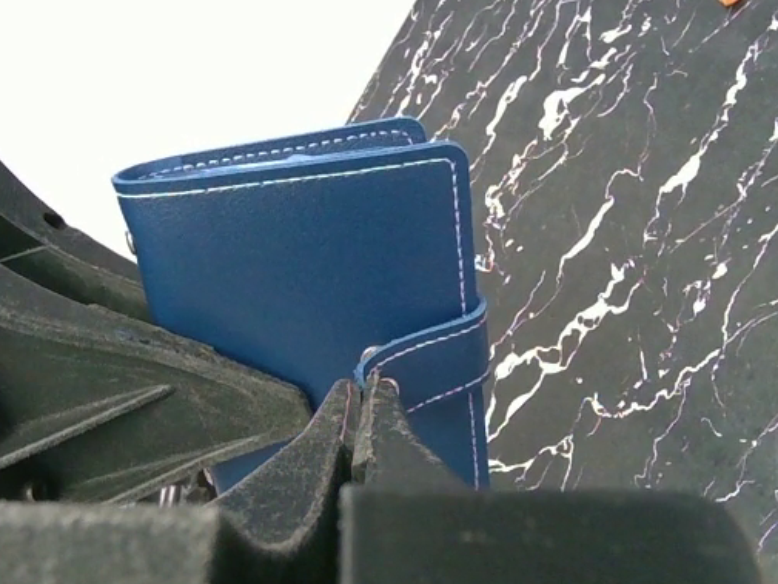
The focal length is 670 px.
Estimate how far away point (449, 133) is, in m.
0.568
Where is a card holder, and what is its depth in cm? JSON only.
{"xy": [302, 231], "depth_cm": 14.9}
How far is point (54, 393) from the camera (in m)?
0.158
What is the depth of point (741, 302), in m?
0.353
